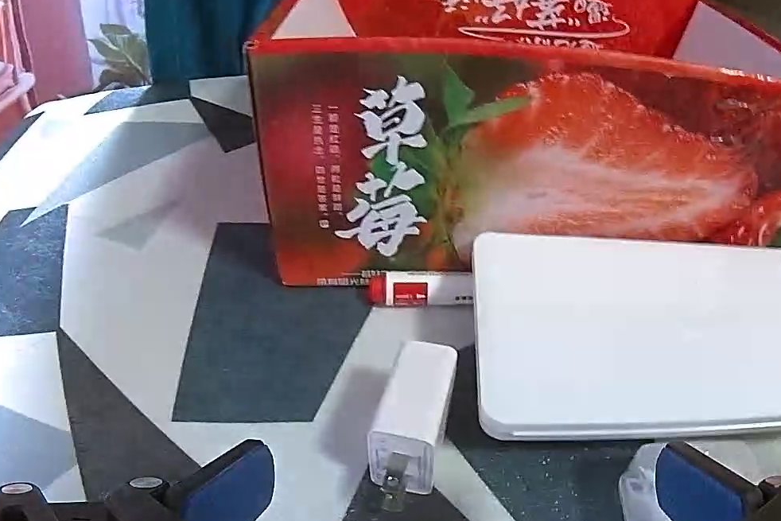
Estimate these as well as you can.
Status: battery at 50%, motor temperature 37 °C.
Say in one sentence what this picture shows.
It shows a strawberry-printed box, a marker, a flat white case and a plug adapter on a geometric-patterned table, seen from above a gripper.
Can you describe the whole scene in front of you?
A table with a geometric pattern in white, grey and dark tones holds a red box printed with a strawberry and large white Chinese characters. In front of the box are a marker with a red end, a flat white case and a white plug adapter. The blue and black tips of my gripper show along the bottom edge, and there is a plant in the background.
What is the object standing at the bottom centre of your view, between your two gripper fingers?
It is a white plug adapter with metal prongs.
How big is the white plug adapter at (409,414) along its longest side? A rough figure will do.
Looks like 2 inches.
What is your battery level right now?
50%
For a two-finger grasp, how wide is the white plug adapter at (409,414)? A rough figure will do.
I'd put it at 1 inch.
